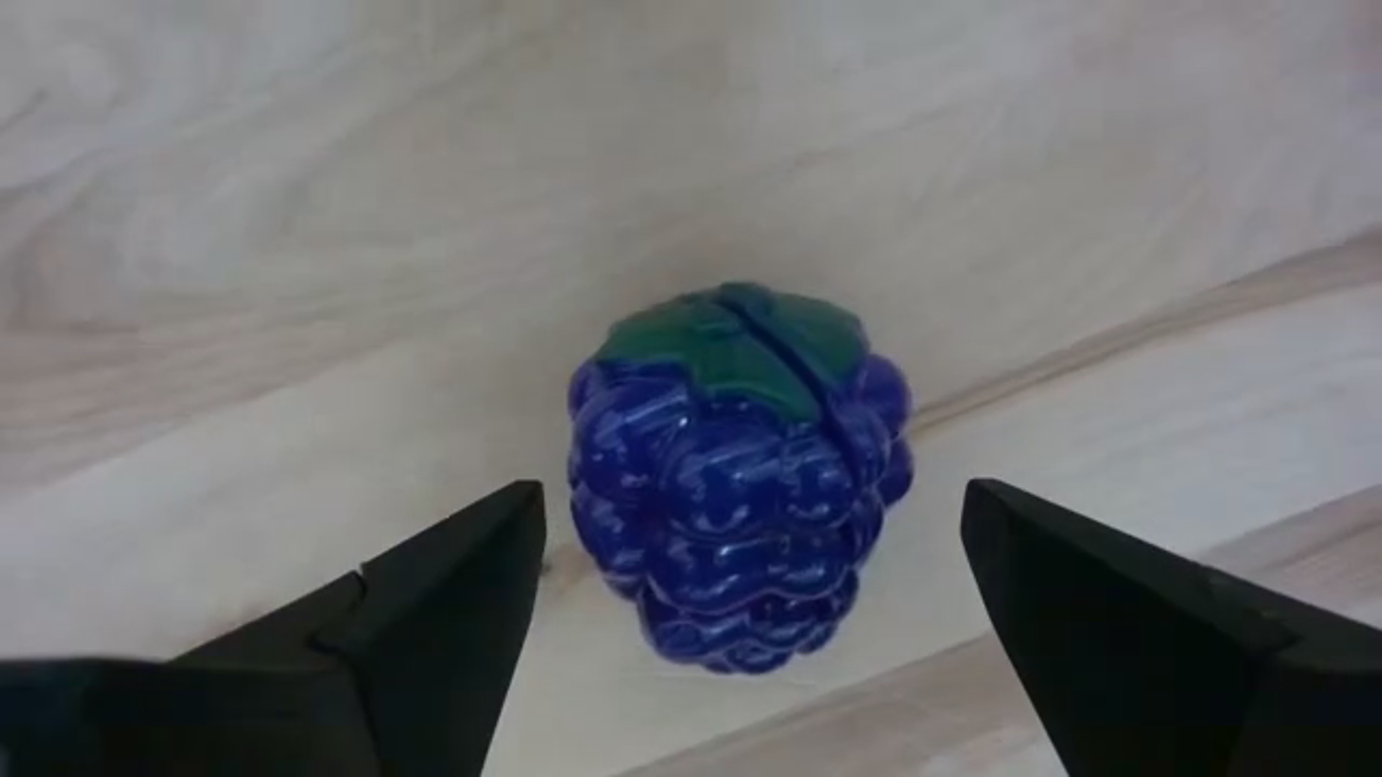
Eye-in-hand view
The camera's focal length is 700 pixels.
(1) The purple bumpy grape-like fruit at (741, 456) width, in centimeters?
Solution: 4.5 centimeters
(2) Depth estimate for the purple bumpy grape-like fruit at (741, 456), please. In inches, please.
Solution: 3.2 inches
